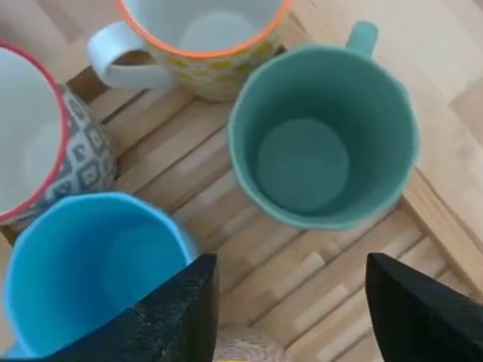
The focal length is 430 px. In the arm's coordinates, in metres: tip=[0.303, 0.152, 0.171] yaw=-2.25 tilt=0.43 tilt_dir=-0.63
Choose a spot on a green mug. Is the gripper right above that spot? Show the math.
Green mug: at (320, 134)
Going straight down, the gripper lands at: (280, 243)
Offset right in the image ≈ 0.028 m
Offset up in the image ≈ 0.072 m
Image right, in the arm's axes = (cos(yaw), sin(yaw)) = (cos(-2.25), sin(-2.25)) = (-0.628, -0.778)
Image up, in the arm's axes = (-sin(yaw), cos(yaw)) = (0.778, -0.628)
Move = offset right × image right + offset up × image up = 0.028 × (-0.628, -0.778) + 0.072 × (0.778, -0.628) = (0.038, -0.067) m
Goal = tip + move = (0.303, 0.152) + (0.038, -0.067) = (0.341, 0.085) m
Length of the move = √(0.038² + (-0.067)²) = 0.077 m
Lined up (within 0.02 m)? 0.077 ≥ 0.02, so no
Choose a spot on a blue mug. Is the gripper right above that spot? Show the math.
Blue mug: at (91, 273)
Going straight down, the gripper lands at: (280, 243)
Offset right in the image ≈ -0.119 m
Offset up in the image ≈ -0.018 m
Image right, in the arm's axes = (cos(yaw), sin(yaw)) = (cos(-2.25), sin(-2.25)) = (-0.628, -0.778)
Image up, in the arm's axes = (-sin(yaw), cos(yaw)) = (0.778, -0.628)
Move = offset right × image right + offset up × image up = -0.119 × (-0.628, -0.778) + (-0.018) × (0.778, -0.628) = (0.061, 0.104) m
Goal = tip + move = (0.303, 0.152) + (0.061, 0.104) = (0.364, 0.256) m
Length of the move = √(0.061² + 0.104²) = 0.121 m
Lined up (within 0.02 m)? 0.121 ≥ 0.02, so no
